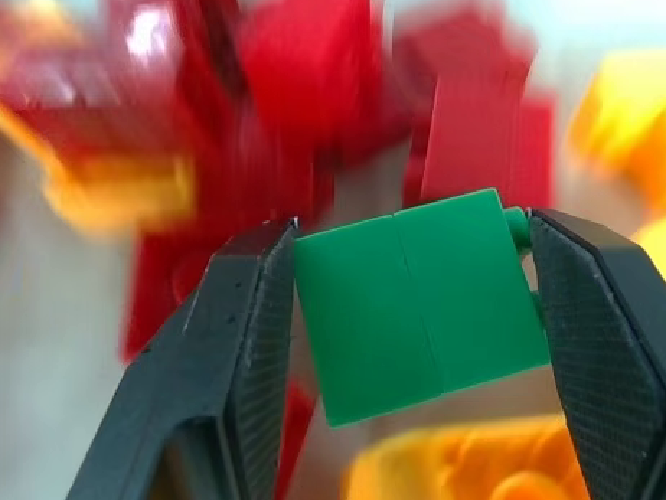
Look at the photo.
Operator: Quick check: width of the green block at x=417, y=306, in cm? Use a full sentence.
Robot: The true width of the green block at x=417, y=306 is 3.9 centimetres.
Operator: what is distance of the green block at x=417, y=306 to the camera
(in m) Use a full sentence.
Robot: Measured from the camera, the green block at x=417, y=306 is 0.096 metres away.
